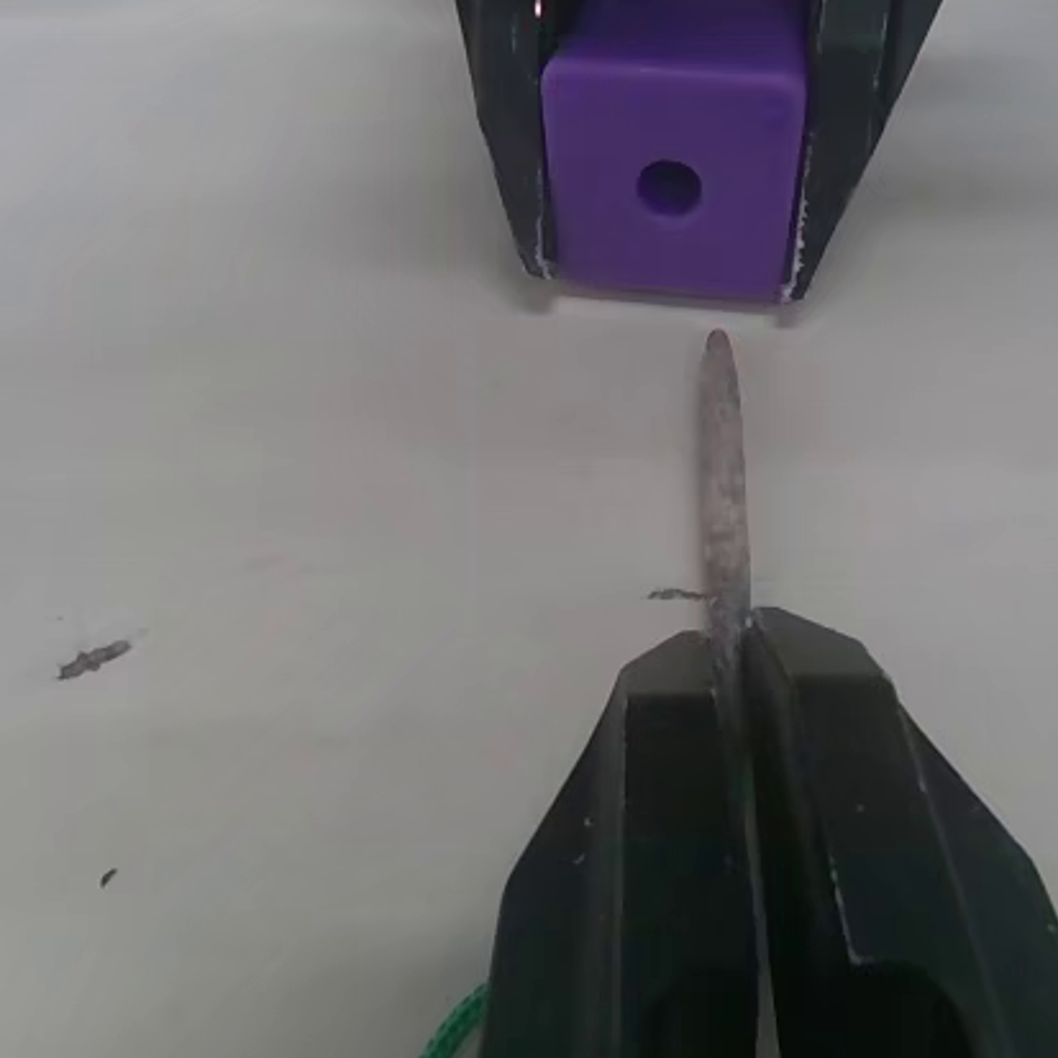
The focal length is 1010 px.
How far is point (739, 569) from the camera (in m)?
0.111
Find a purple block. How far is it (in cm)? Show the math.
Pixel: (677, 78)
Opposite edges: (544, 119), (799, 138)
Size in the image = sqrt((799 - 544)^2 + (138 - 119)^2) = 256 px
Real size: about 2.9 cm
Distance from the camera = focal length * real size / size in the image = 1010 * 2.9 / 256 = 11.4 cm
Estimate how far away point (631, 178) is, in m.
0.120
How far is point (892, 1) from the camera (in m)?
0.109
